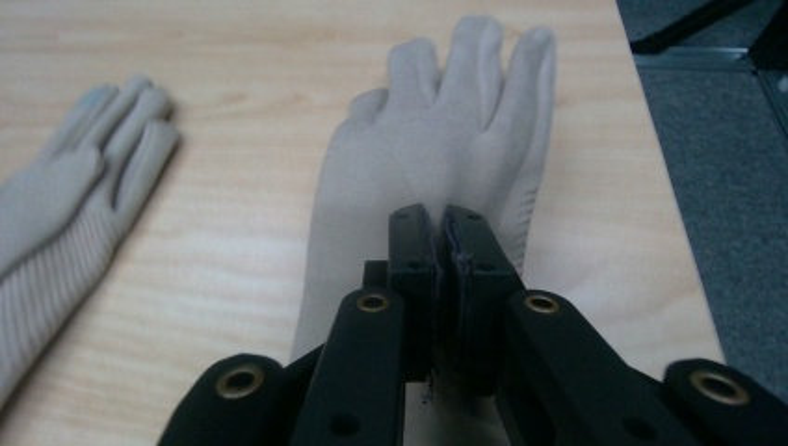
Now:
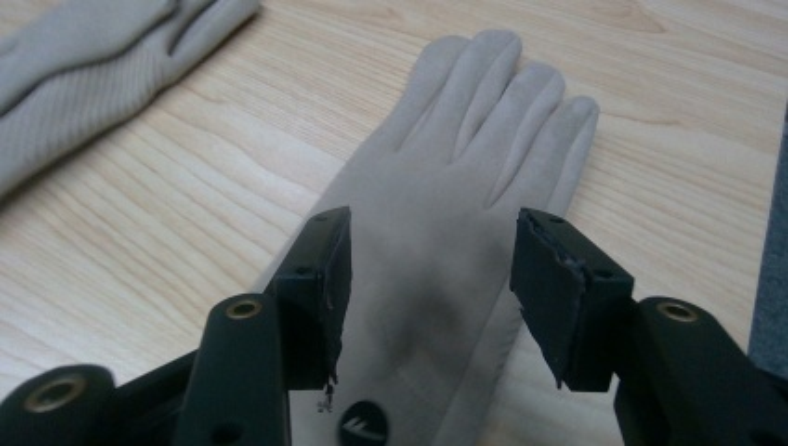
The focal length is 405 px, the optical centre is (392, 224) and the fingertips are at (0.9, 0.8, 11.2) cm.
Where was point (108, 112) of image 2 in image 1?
[76, 285]
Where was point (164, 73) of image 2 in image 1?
[115, 227]
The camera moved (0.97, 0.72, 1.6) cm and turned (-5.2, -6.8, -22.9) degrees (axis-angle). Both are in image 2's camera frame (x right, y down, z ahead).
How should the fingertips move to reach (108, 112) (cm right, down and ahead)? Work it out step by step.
Match in image 1: (76, 285)
Lens distortion: small
Without the rotation = (76, 285) rotated by (5.2, 6.8, 22.9) degrees = (153, 137)
Shift in x = 153 - 108 = 45 px
Pixels from centre = 153 - 392 = -239 px
Depth = (focal length * move right - pixels from centre * move ahead) / shift = (405 * 0.97 - (-239) * 1.6) / 45 = (392.85 - (-382.4)) / 45 = 775.25 / 45 = 17.2 cm
Right of the camera = (x - centre x) * depth / focal length = (108 - 392) * 17.2 / 405 = -12.1 cm
Down from the camera = (y - centre y) * depth / focal length = (112 - 224) * 17.2 / 405 = -4.8 cm
From the fingertips = (right, down, depth) - fingertips = (-12.1, -4.8, 17.2) - (0.9, 0.8, 11.2) = (-13.0, -5.6, 6.0) cm
Between the fingers? no
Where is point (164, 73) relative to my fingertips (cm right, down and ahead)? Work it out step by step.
Match in image 1: (115, 227)
Lens distortion: small
Without the rotation = (115, 227) rotated by (5.2, 6.8, 22.9) degrees = (202, 99)
Shift in x = 202 - 164 = 38 px
Pixels from centre = 202 - 392 = -190 px
Depth = (focal length * move right - pixels from centre * move ahead) / shift = (405 * 0.97 - (-190) * 1.6) / 38 = (392.85 - (-304)) / 38 = 696.85 / 38 = 18.3 cm
Right of the camera = (x - centre x) * depth / focal length = (164 - 392) * 18.3 / 405 = -10.3 cm
Down from the camera = (y - centre y) * depth / focal length = (73 - 224) * 18.3 / 405 = -6.8 cm
From the fingertips = (right, down, depth) - fingertips = (-10.3, -6.8, 18.3) - (0.9, 0.8, 11.2) = (-11.2, -7.6, 7.1) cm
Between the fingers? no
